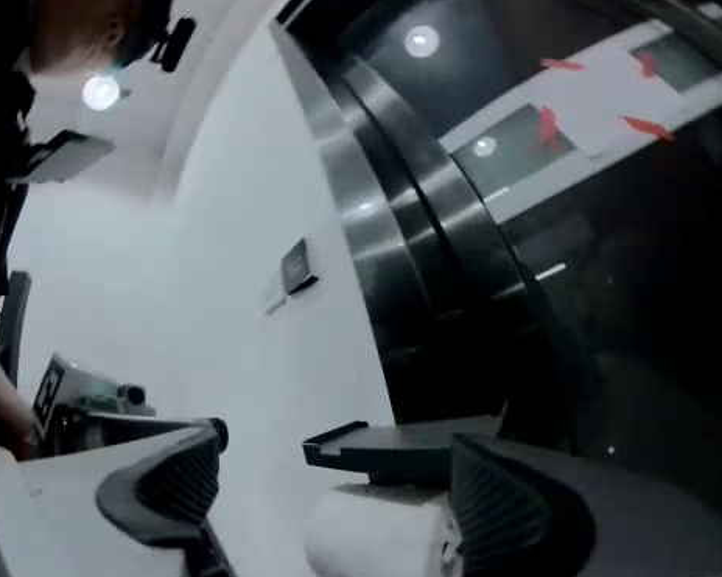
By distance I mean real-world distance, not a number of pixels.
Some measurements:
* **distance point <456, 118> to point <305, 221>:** 41.8cm
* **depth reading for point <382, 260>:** 27.7cm
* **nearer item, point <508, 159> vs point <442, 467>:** point <442, 467>
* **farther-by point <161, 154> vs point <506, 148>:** 228.3cm
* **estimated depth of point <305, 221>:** 46.2cm
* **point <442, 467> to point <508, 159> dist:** 51.9cm
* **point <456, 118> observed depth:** 47.8cm
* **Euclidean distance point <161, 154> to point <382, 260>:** 443.8cm
